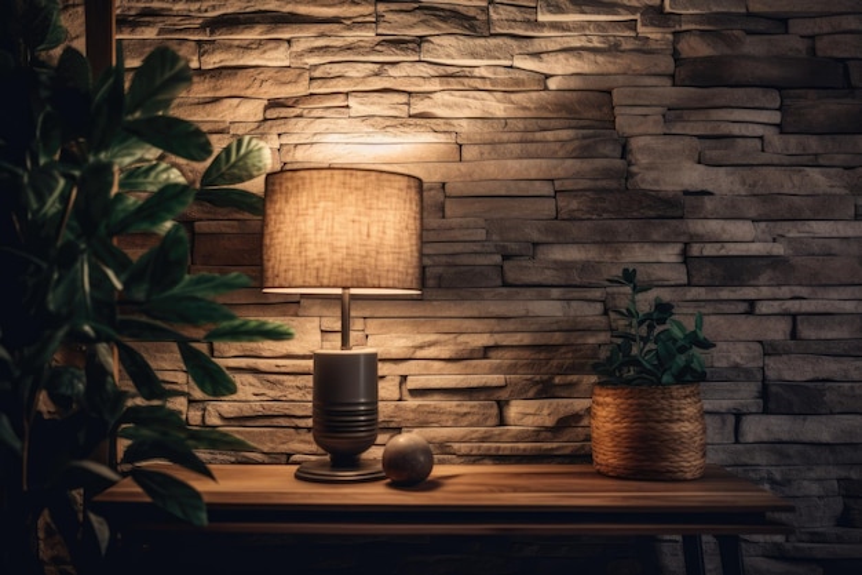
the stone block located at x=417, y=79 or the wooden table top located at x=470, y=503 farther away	the stone block
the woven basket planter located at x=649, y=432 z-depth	1.4 m
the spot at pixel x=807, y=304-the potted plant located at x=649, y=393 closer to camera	the potted plant located at x=649, y=393
